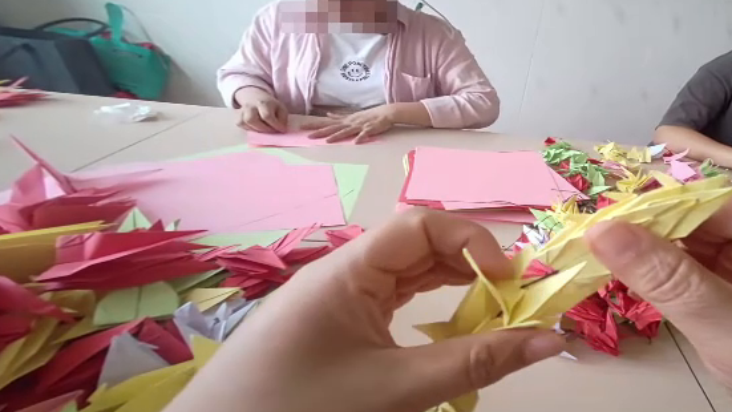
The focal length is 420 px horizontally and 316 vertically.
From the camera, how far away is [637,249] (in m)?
0.095

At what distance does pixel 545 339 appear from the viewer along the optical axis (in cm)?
11.9

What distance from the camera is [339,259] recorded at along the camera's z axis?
0.442 feet

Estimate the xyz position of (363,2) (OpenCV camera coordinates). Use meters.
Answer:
(0.003, -0.483, 0.804)

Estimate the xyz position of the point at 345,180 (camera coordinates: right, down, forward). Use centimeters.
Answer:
(-2.4, -5.0, 68.0)

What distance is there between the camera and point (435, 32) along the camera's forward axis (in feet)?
2.884

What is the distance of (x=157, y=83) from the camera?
2.128 m

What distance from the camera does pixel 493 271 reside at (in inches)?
5.29

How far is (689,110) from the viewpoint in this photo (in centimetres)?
79.4

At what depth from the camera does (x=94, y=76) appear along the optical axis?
1.915 meters

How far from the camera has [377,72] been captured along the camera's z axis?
90.1 cm
